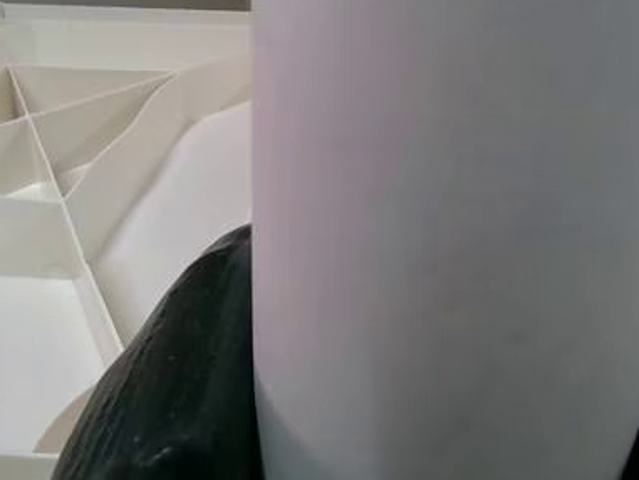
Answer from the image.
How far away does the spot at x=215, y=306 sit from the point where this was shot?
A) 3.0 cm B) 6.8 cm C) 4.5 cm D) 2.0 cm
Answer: B
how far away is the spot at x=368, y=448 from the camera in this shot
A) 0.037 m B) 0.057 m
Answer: B
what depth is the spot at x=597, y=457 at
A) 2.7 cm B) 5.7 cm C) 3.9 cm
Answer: B
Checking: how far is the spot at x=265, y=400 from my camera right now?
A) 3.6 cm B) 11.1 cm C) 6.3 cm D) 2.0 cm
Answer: C
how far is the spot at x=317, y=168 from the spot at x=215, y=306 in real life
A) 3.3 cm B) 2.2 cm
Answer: B
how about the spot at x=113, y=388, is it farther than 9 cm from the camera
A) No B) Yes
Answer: A
